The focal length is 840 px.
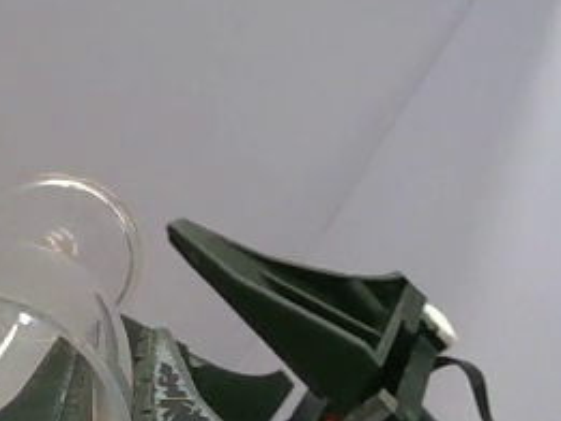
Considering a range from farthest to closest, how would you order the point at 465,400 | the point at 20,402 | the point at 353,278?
the point at 465,400, the point at 353,278, the point at 20,402

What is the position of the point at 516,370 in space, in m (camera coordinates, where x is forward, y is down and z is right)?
(0.949, 0.174, 0.253)

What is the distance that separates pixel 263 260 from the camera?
0.291m

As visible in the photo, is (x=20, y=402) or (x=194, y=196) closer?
(x=20, y=402)

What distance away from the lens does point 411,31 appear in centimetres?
108.5

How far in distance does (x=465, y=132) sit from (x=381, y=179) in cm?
12.3

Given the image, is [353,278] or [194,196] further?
[194,196]

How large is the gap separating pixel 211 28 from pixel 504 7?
1.376ft

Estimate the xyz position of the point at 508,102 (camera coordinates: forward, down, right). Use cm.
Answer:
(105.7, -13.2, 27.2)

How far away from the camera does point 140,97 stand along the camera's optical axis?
86.8cm

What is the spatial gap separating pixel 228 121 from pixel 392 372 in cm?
69.5

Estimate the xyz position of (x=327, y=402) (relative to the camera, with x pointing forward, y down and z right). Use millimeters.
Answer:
(273, 62, 14)

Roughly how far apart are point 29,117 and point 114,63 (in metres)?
0.103

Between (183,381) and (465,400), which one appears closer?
(183,381)

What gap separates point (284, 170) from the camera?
1.057 m

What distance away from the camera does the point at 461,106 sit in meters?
1.095

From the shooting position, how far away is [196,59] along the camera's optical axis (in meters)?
0.892

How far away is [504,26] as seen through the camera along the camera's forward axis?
43.06 inches

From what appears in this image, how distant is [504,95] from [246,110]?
32.6 centimetres

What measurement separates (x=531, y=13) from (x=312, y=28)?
0.289 meters

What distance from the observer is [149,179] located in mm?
926

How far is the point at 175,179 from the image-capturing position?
0.949 m

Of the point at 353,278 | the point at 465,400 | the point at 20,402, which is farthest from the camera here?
the point at 465,400
